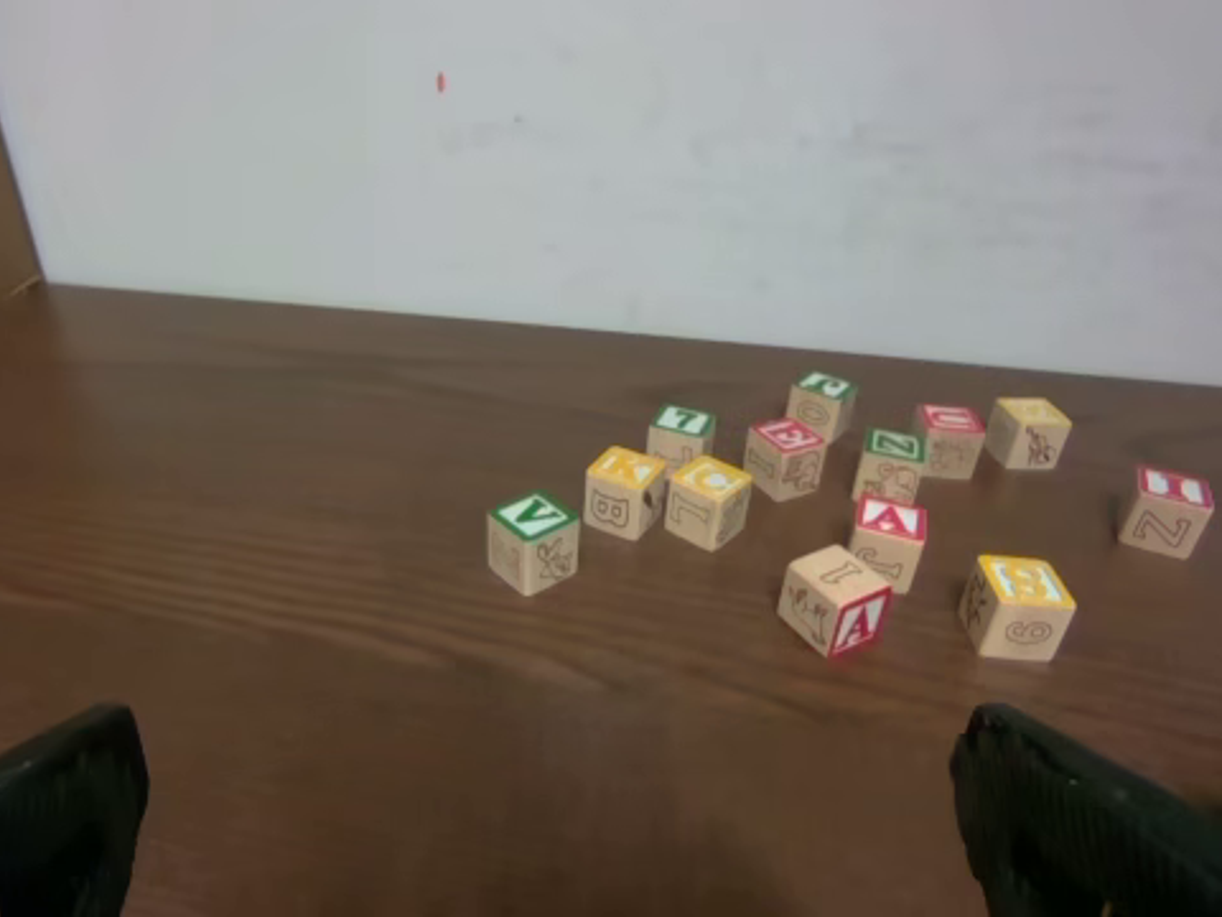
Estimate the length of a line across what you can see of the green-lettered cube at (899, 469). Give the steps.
Real size: about 3.0 cm
Opposite edges: (860, 462), (923, 474)
Size in pixels = sqrt((923 - 860)^2 + (474 - 462)^2) = 64 px
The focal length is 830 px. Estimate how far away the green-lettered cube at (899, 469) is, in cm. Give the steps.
Distance from the camera = focal length * real size / size in pixels = 830 * 3.0 / 64 = 38.9 cm
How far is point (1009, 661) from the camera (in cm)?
33.7
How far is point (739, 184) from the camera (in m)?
0.56
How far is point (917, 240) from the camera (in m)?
0.56
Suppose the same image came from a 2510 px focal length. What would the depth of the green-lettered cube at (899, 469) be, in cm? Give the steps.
Distance from the camera = focal length * real size / size in pixels = 2510 * 3.0 / 64 = 117.7 cm
